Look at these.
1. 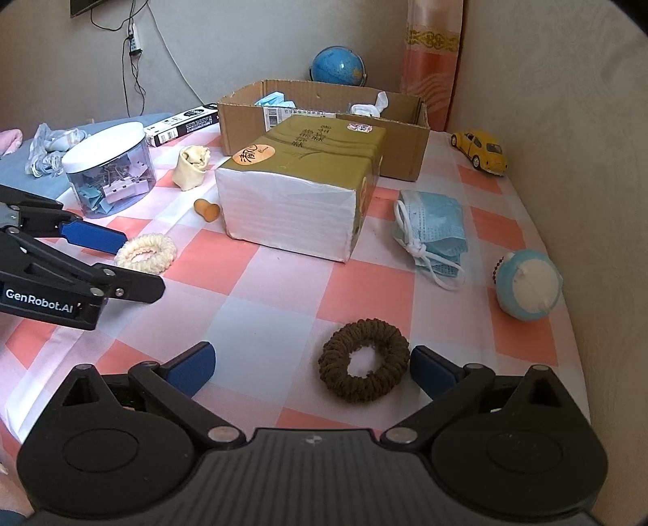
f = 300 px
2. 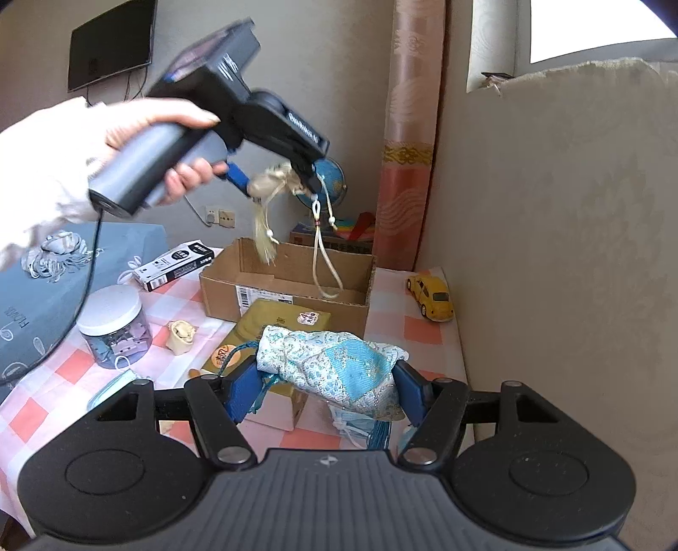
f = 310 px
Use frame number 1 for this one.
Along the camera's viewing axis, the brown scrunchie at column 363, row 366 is 0.144 m out.
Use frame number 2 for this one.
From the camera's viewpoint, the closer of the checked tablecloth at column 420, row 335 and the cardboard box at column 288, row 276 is the checked tablecloth.
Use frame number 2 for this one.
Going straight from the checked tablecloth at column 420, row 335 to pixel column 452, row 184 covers 0.362 m.
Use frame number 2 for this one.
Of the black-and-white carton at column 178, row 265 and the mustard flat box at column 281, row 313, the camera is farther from the black-and-white carton.
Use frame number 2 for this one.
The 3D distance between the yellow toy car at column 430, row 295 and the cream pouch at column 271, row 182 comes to 0.283 m.
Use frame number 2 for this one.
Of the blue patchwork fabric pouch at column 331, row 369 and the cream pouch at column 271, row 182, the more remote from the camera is the cream pouch.
